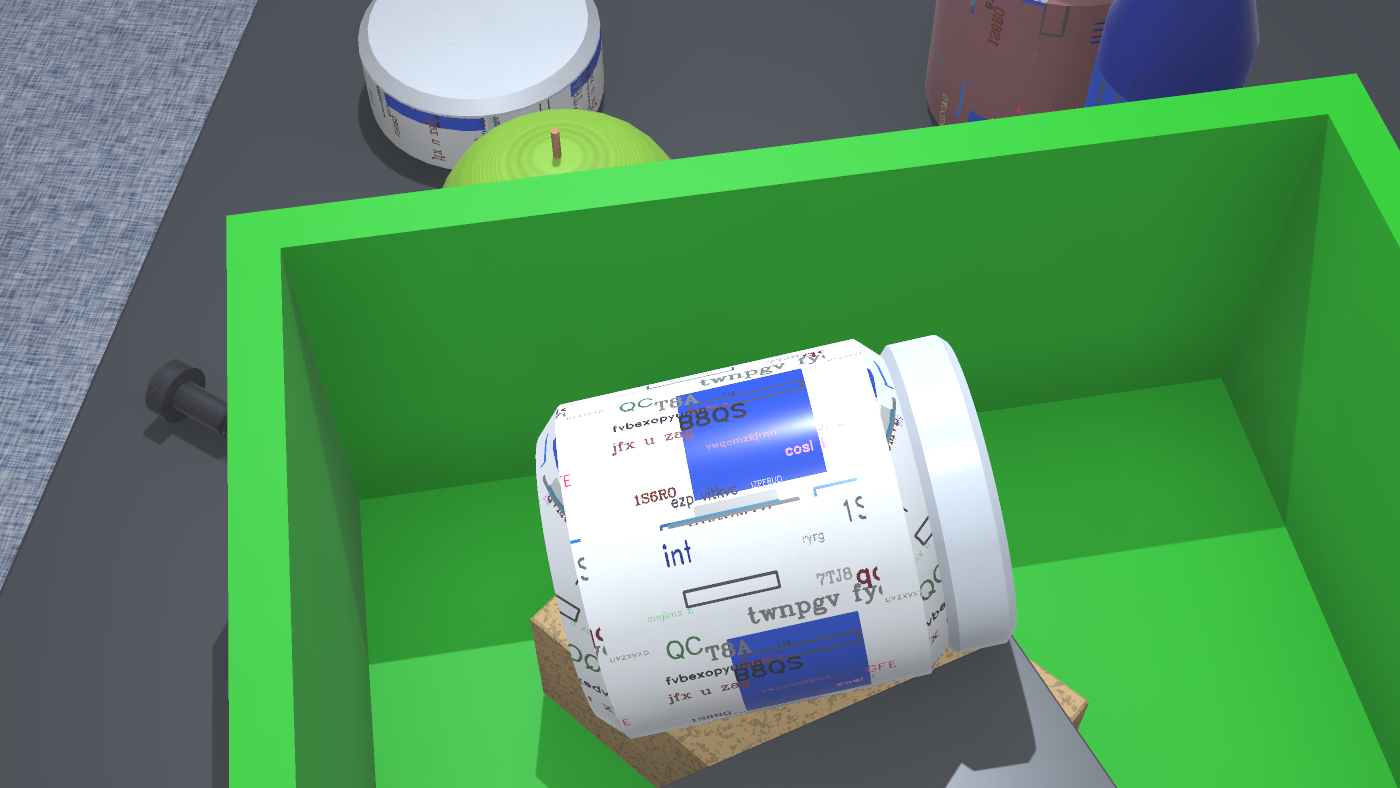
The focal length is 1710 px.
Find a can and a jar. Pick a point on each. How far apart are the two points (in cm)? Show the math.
Can: at (475, 67), depth ≈ 58.5 cm
Jar: at (772, 532), depth ≈ 35.0 cm
Gap in the image plane ≈ 16.7 cm
Depth gap = 58.5 - 35.0 = 23.5 cm
Straight-line distance = √(gap in the image plane² + depth gap²) = √(16.7² + 23.5²) = 28.8 cm
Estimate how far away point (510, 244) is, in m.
0.438
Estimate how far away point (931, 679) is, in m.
0.385
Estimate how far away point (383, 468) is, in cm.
50.9
